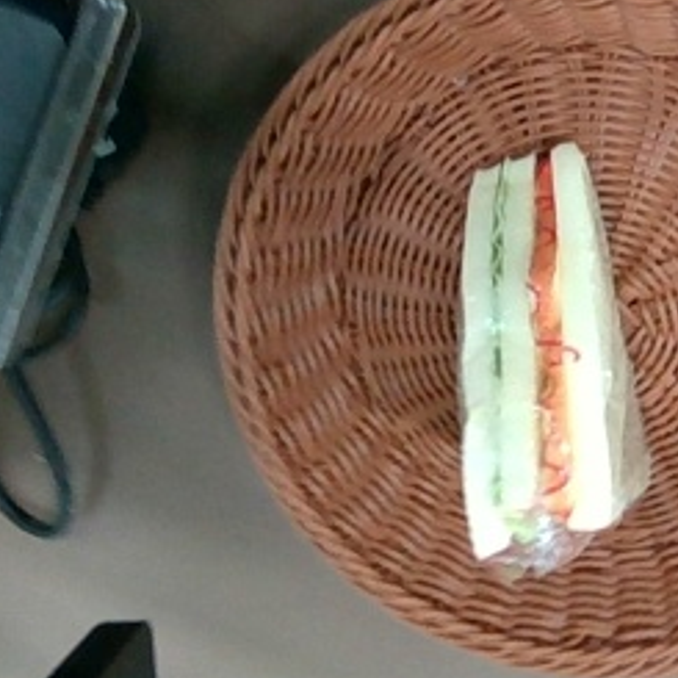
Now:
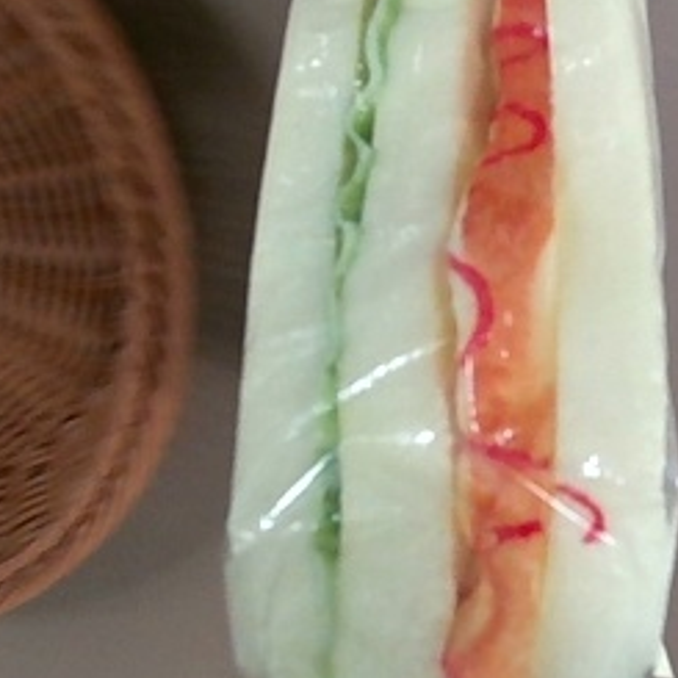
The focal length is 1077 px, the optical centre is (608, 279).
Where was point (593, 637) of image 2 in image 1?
moved
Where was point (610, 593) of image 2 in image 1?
moved
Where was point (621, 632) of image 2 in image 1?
moved
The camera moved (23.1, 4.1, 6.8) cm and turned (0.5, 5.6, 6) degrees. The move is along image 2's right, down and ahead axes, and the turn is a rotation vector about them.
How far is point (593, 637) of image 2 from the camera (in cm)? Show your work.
In image 1: it moved, so can't triangulate
Depth by eye ≈ 10.6 cm
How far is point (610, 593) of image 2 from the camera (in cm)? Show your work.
In image 1: it moved, so can't triangulate
Depth by eye ≈ 10.8 cm
